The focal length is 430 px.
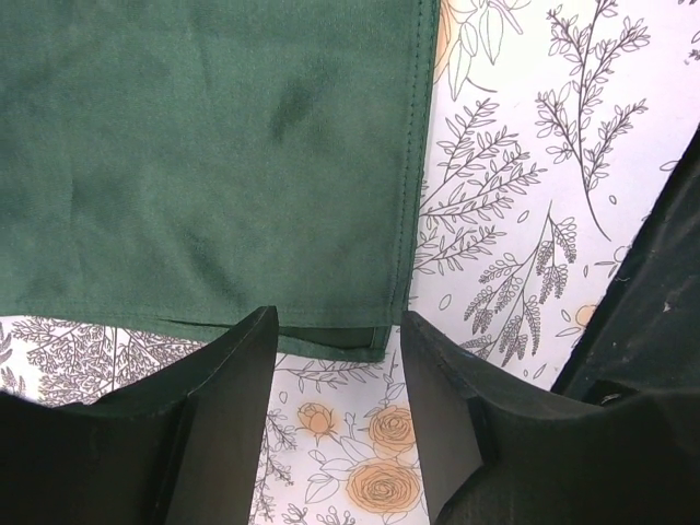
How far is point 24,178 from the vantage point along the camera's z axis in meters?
0.178

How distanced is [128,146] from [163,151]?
0.014 meters

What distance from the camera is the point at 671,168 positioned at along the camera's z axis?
0.519 ft

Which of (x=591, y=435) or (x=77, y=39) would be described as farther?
(x=77, y=39)

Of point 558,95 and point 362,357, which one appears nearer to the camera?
point 558,95

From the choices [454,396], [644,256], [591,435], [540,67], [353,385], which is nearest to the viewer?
[591,435]

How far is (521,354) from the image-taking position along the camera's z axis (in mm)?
192

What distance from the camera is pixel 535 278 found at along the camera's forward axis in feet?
0.584

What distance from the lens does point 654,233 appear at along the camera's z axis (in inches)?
6.62

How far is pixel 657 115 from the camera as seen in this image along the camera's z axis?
15.2 cm

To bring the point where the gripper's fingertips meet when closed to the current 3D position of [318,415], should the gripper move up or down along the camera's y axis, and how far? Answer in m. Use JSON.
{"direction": "down", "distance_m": 0.056}

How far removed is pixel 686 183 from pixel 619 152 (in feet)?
0.096

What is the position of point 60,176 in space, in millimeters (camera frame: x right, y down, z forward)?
(-117, -37, 177)

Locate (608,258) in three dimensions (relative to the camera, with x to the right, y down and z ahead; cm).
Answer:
(10.8, -0.3, 17.2)

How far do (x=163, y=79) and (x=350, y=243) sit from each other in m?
0.095

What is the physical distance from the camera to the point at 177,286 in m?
0.192

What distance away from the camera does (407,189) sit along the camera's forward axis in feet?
0.549

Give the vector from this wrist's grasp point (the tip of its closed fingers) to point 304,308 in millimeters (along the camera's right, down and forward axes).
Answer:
(-15, 1, 41)

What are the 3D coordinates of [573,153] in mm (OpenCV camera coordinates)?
(87, -42, 159)

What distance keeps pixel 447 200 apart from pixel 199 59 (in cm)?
10.7

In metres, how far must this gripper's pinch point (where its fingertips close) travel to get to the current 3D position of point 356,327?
0.043

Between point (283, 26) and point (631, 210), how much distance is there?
0.148 metres

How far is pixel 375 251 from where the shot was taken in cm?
17.8

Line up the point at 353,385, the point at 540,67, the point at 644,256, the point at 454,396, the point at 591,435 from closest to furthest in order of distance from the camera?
1. the point at 591,435
2. the point at 454,396
3. the point at 540,67
4. the point at 644,256
5. the point at 353,385

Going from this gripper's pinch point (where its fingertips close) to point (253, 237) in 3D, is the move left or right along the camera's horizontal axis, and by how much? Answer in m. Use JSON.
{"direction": "left", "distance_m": 0.036}

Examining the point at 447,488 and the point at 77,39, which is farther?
the point at 77,39

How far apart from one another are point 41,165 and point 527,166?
19.6cm
